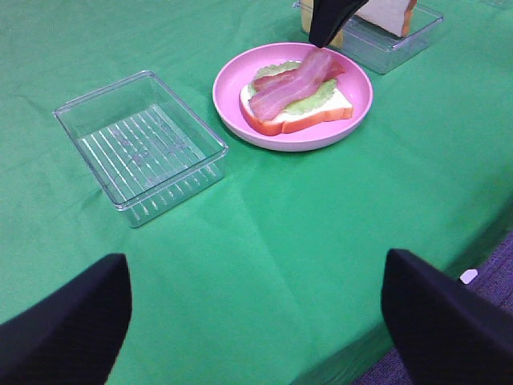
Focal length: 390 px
[request] Exercise: find the lateral displacement from the fingertips to the bacon at [268, 102]. A rough figure will do. Tell me briefly.
[reply] Estimate: 0.02 metres right.
[request] How far away along the pointing direction is the bacon at [268, 102] from the gripper fingertips? A rough figure will do. Tell me briefly.
[reply] Around 0.41 metres forward.
